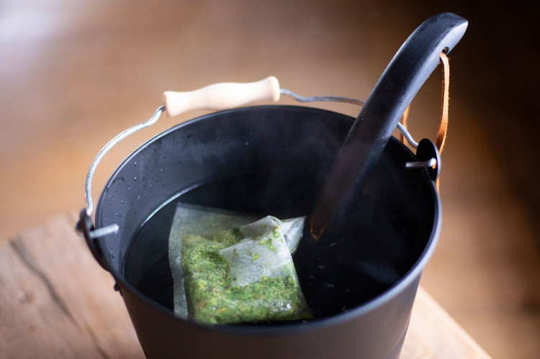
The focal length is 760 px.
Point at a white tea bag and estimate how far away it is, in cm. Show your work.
Location: (234, 267)
Edges: (169, 242), (310, 310)
Size in the image = √((310 − 169)² + (310 − 242)²) = 157 px
Real size ≈ 12.1 cm
Distance from the camera = focal length × real size / size in the image = 760 × 12.1 / 157 = 58.6 cm
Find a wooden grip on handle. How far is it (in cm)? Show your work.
Location: (221, 96)
Edges: (165, 103), (279, 88)
Size in the image = √((279 − 165)² + (103 − 88)²) = 115 px
Real size ≈ 9.5 cm
Distance from the camera = focal length × real size / size in the image = 760 × 9.5 / 115 = 62.8 cm
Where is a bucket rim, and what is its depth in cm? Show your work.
Location: (288, 326)
Edges: (98, 226), (426, 263)
Size in the image = √((426 − 98)² + (263 − 226)²) = 330 px
Real size ≈ 20.5 cm
Distance from the camera = focal length × real size / size in the image = 760 × 20.5 / 330 = 47.2 cm
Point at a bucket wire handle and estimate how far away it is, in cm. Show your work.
Location: (207, 102)
Edges: (88, 171), (356, 99)
Size in the image = √((356 − 88)² + (171 − 99)²) = 278 px
Real size ≈ 22.9 cm
Distance from the camera = focal length × real size / size in the image = 760 × 22.9 / 278 = 62.6 cm
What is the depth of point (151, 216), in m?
0.671
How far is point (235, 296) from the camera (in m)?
0.562
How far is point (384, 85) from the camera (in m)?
0.555
